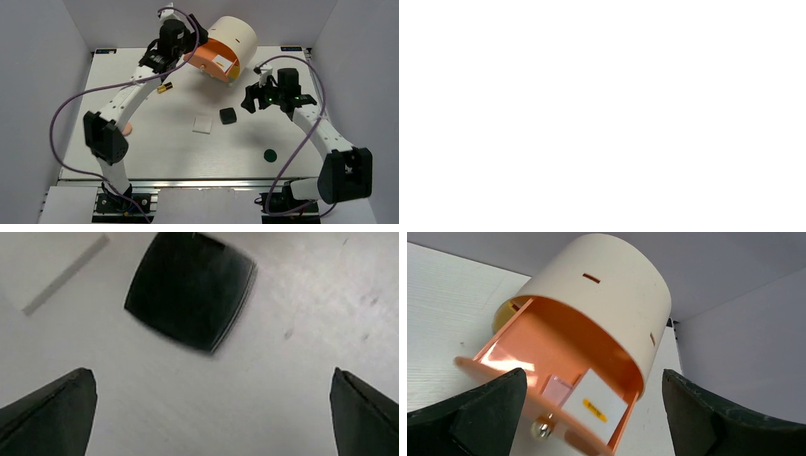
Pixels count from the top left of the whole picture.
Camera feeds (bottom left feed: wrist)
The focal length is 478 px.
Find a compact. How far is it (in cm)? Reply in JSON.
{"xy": [191, 286], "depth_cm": 29.0}
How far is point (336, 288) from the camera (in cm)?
29.6
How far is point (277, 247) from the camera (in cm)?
30.3
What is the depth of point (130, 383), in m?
0.31
